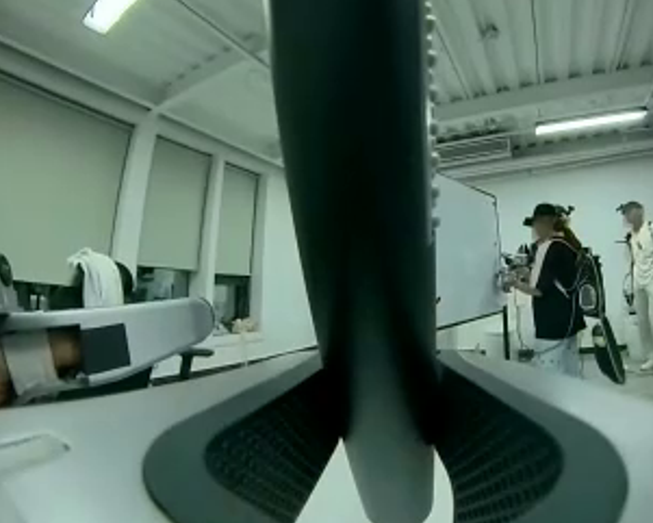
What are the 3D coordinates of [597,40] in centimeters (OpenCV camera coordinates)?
(205.7, -165.4, 159.2)

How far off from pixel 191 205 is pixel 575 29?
4066mm

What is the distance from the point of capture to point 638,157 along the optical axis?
270.3 centimetres

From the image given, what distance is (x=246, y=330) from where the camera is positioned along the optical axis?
4.139 meters

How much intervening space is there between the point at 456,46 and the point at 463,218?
4.643 feet

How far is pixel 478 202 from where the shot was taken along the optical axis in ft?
6.575

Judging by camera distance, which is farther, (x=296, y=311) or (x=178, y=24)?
(x=296, y=311)

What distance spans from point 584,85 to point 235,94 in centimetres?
333.8

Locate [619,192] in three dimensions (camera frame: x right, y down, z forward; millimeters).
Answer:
(3469, -694, 2885)

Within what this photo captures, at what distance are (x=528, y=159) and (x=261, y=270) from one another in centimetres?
366.5

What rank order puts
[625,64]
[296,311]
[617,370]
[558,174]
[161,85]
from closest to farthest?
[617,370]
[625,64]
[161,85]
[558,174]
[296,311]

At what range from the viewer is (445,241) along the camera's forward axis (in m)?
1.702

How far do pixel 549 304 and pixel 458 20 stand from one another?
199.6cm

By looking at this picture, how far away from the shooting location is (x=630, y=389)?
6.589 feet

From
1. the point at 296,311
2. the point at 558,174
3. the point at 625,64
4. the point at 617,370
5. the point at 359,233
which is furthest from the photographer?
the point at 296,311

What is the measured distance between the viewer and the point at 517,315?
3.210m

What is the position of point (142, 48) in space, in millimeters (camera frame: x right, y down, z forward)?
(-1599, -1637, 2234)

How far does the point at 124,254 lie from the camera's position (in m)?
2.999

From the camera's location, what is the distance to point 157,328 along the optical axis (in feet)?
0.531

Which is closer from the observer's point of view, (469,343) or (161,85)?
(161,85)

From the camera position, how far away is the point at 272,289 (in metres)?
4.436

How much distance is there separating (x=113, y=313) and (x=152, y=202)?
11.929 feet
